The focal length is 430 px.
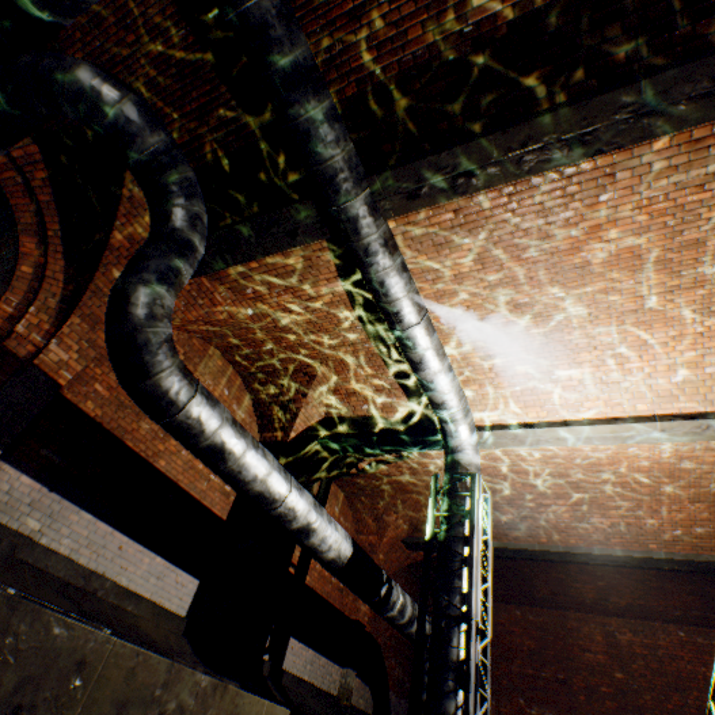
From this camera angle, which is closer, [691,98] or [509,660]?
[691,98]

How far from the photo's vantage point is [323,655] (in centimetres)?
1051

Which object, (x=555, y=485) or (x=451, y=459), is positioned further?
(x=555, y=485)

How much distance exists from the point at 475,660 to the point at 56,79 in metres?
7.92

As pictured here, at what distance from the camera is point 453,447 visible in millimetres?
7541

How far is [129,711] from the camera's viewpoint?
4.00 m

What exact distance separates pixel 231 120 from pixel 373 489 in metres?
9.35

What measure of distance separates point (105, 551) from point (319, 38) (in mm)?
7058

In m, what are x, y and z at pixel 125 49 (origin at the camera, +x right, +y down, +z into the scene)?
(-2.67, -3.55, 4.67)

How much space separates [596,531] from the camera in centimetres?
1023

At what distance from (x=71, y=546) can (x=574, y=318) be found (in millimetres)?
7513

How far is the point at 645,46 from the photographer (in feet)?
11.7

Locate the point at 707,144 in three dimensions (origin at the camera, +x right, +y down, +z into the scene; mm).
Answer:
(3298, -2018, 4060)

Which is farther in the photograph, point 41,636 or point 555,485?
point 555,485

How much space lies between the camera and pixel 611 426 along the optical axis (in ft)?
23.1

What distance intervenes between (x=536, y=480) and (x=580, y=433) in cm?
267

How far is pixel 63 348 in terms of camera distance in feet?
18.8

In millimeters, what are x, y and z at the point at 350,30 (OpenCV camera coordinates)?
(-67, -3245, 4079)

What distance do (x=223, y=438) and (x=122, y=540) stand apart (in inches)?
121

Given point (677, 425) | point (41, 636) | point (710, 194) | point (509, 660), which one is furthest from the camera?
point (509, 660)

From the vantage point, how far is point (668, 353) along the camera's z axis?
621 cm

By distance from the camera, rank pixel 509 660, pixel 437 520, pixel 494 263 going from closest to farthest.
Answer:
pixel 494 263 < pixel 437 520 < pixel 509 660

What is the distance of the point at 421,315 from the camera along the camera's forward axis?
602 cm
